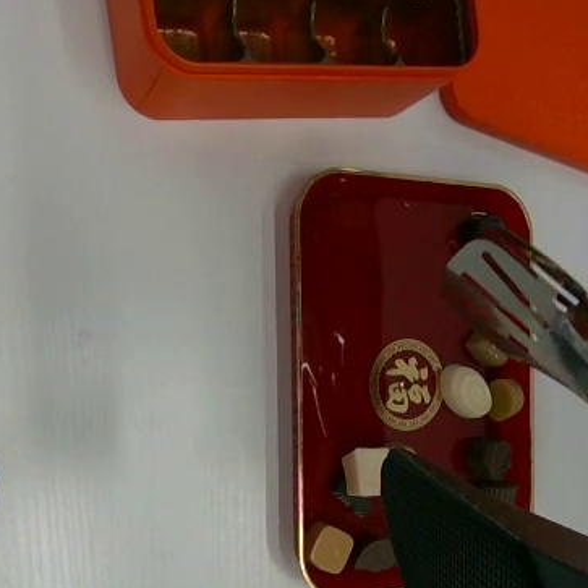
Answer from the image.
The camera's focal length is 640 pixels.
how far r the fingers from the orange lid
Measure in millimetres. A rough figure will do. 439
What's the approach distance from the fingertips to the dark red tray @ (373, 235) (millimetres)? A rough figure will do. 227
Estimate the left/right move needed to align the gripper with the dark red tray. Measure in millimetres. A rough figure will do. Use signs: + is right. +107
